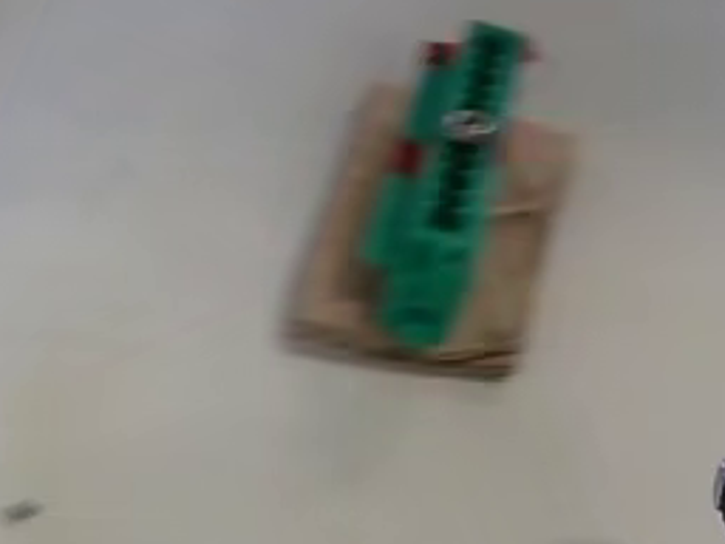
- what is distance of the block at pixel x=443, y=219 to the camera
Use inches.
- Roughly 5.0 in from the viewpoint.
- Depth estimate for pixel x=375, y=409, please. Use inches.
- 4.9 in or so.
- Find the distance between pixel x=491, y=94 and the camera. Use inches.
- Roughly 5.5 in.
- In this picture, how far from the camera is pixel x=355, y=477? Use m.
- I'd say 0.117 m.
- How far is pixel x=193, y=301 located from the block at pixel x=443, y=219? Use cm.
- Close to 3.0 cm.
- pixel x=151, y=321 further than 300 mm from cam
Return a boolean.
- false
